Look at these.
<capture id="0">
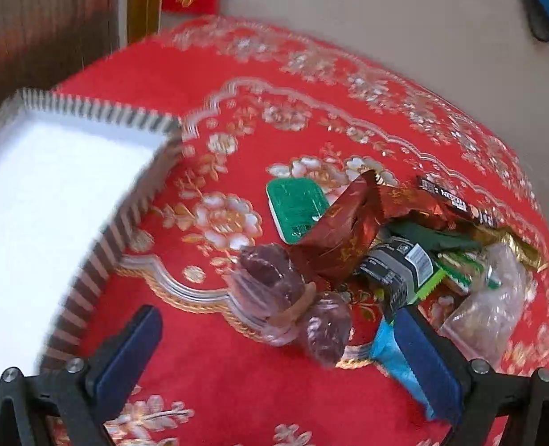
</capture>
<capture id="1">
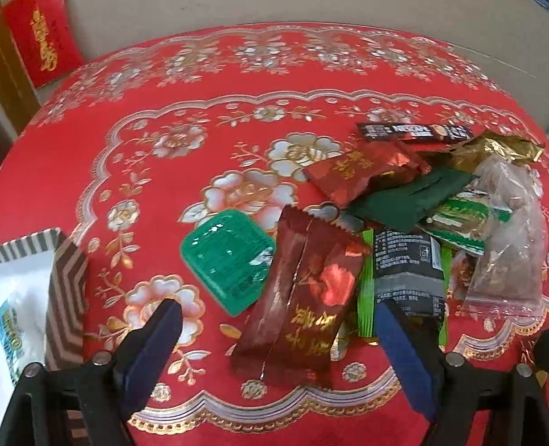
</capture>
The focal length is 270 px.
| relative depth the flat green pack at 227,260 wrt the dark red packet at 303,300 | 0.025 m |
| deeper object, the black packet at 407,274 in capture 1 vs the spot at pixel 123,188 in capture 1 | the spot at pixel 123,188 in capture 1 |
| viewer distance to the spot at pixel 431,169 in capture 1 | 0.169 m |
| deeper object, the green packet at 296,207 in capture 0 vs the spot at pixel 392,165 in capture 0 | the spot at pixel 392,165 in capture 0 |
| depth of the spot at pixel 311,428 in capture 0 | 0.122 m |
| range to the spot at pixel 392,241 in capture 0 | 0.178 m |
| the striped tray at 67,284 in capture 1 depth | 0.120 m |
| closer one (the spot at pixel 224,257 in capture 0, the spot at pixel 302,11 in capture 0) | the spot at pixel 224,257 in capture 0 |
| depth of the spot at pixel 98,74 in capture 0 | 0.270 m |
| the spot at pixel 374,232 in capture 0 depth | 0.180 m |
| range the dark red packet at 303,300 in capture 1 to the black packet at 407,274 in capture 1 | 0.052 m |
